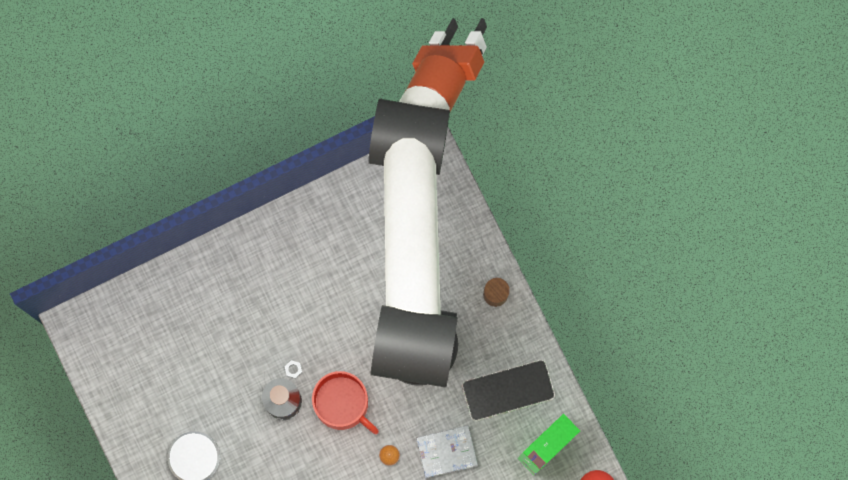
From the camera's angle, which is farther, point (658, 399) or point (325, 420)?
point (658, 399)

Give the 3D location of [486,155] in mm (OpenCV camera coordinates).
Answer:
(122, -164, 4557)

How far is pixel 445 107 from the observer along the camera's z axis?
349.0cm

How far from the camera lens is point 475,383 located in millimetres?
3853

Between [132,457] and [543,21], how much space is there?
1303 millimetres

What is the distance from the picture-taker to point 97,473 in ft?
14.633

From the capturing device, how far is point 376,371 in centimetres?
322.7

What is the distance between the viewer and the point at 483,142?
14.963 ft

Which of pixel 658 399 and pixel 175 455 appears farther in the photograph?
pixel 658 399

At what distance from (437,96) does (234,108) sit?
1.152m

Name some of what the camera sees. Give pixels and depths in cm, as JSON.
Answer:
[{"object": "ball", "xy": [389, 455], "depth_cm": 380.9}, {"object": "cylinder", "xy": [496, 292], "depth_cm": 382.8}]

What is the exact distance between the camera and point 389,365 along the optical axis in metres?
3.216

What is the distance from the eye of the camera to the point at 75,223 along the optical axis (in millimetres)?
4530

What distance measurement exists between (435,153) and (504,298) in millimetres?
472

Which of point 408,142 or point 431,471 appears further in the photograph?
point 431,471

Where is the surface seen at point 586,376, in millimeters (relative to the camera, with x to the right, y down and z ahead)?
(312, 262, 4495)

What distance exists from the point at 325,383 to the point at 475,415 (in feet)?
0.828

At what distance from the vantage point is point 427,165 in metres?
3.405
